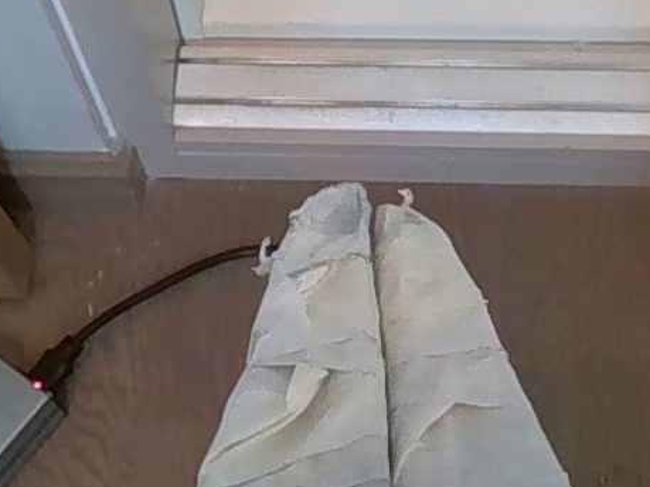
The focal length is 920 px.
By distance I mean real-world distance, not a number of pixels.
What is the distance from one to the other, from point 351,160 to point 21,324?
12.30 inches

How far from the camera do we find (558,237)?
79.7cm

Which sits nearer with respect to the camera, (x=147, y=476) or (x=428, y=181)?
(x=147, y=476)

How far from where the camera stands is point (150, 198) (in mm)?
813

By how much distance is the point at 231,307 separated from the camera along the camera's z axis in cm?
76.6

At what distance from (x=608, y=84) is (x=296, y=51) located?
262 mm

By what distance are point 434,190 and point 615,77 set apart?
6.92 inches

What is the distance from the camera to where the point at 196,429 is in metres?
0.719

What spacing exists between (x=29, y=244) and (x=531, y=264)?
1.416ft

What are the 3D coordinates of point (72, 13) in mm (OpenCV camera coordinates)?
(-168, -153, 605)

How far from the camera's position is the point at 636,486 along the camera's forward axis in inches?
27.78

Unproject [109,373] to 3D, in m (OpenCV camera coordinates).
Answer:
(-0.176, 0.105, 0.742)

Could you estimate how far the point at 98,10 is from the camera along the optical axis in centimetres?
61.0

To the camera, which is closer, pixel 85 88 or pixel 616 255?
pixel 85 88

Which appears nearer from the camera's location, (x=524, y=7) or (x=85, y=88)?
(x=85, y=88)

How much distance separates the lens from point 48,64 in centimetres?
64.3

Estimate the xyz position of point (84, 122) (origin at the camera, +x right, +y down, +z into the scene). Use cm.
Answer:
(-18.9, -9.5, 71.3)

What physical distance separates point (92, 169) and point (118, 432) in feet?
0.715

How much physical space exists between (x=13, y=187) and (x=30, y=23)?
0.724ft

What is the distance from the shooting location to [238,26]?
31.66 inches

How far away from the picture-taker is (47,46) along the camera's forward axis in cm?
62.3
